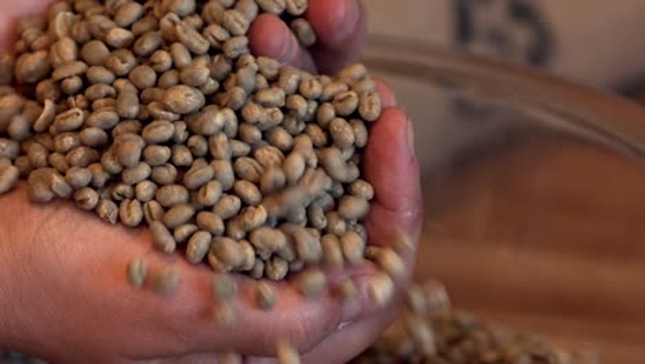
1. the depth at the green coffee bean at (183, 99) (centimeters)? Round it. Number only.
48
